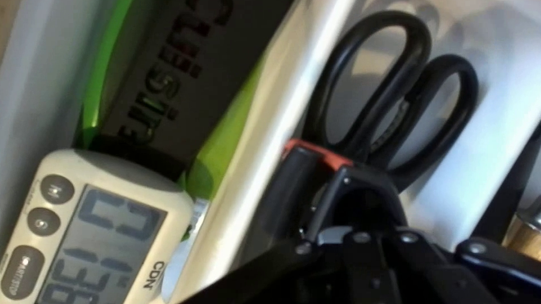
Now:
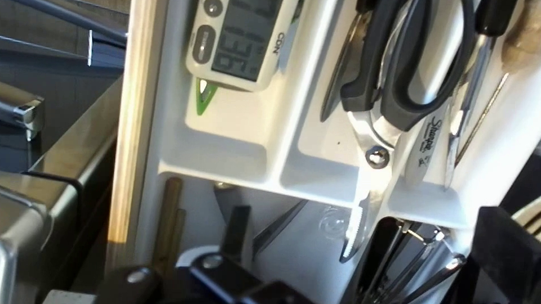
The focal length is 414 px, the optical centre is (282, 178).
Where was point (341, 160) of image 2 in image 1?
out of view
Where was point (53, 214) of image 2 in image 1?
out of view
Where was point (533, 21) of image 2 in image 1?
hidden
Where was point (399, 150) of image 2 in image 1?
out of view
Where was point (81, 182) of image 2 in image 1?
out of view
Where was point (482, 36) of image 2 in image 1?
hidden
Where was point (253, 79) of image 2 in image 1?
out of view
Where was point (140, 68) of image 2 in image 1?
out of view
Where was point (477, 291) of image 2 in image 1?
out of view
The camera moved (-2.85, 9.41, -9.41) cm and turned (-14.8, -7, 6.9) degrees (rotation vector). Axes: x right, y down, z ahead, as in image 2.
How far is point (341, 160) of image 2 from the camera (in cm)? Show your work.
In image 1: out of view, so can't triangulate
Depth by eye ≈ 36.8 cm
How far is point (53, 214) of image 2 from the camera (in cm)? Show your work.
In image 1: out of view, so can't triangulate
Depth by eye ≈ 26.0 cm
